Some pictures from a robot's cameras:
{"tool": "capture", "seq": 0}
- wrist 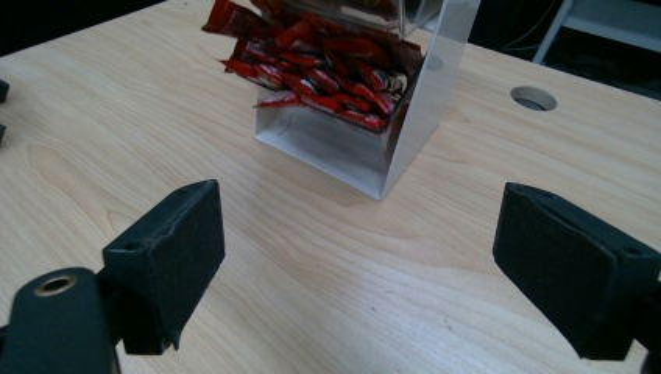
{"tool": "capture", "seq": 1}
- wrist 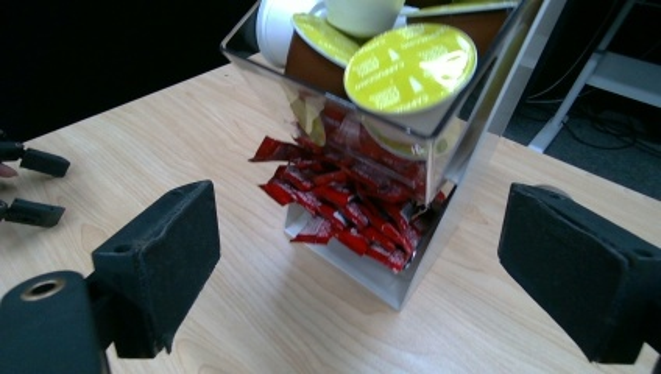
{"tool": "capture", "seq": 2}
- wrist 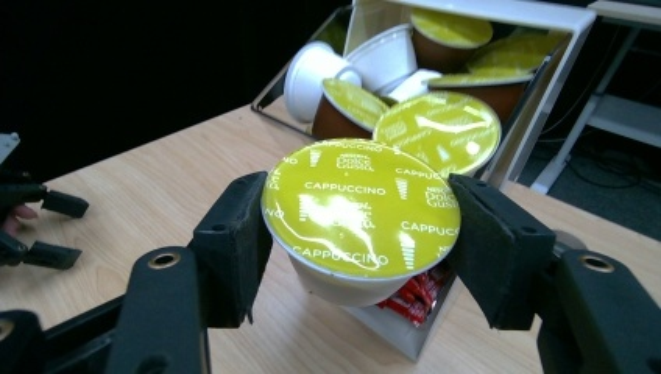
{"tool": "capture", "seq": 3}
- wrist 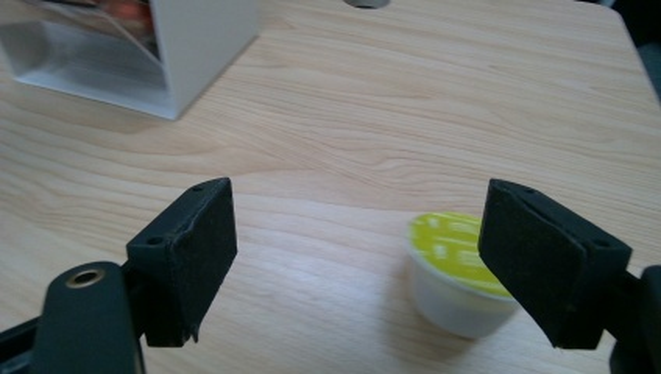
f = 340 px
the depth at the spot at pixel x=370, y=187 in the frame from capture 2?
The depth is 8.1 cm.

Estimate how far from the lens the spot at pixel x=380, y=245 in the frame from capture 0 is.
Around 24.7 cm.

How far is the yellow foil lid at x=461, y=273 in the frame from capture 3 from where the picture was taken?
Around 12.2 cm.

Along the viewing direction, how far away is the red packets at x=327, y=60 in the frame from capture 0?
I'd estimate 21.5 cm.

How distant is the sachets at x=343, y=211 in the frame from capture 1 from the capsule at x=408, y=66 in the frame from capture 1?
Somewhere around 12.1 cm.

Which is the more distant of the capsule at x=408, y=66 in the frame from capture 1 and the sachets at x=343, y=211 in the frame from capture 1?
It's the sachets.

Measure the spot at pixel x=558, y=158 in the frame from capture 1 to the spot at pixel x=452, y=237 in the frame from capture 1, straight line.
The distance is about 143.1 cm.

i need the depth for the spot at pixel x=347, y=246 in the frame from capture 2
6.9 cm, roughly.

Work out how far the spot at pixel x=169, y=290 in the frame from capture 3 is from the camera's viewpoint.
About 6.4 cm from the camera.

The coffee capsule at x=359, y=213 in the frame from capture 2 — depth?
Somewhere near 7.6 cm.

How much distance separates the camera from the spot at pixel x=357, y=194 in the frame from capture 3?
Close to 18.7 cm.

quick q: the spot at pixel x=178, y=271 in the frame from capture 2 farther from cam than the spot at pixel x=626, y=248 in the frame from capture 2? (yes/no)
no

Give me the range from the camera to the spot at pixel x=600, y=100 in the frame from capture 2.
144.2 cm.

